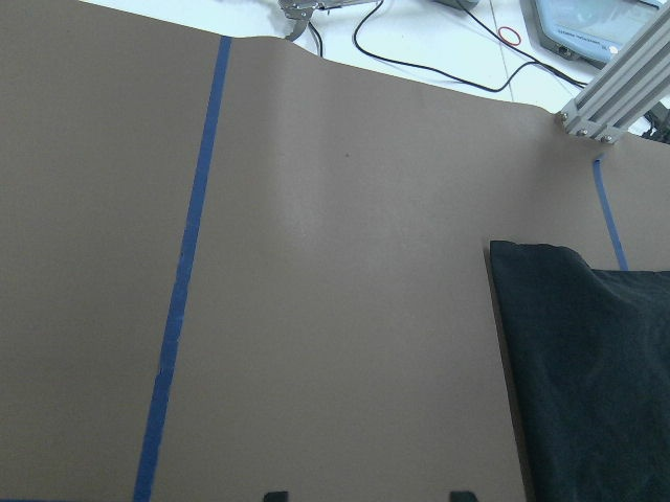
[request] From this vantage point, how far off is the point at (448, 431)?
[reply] 0.343m
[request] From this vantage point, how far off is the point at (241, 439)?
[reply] 0.303m
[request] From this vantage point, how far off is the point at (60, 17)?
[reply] 0.417m
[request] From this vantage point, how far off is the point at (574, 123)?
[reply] 0.522m
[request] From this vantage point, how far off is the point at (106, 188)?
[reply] 0.356m
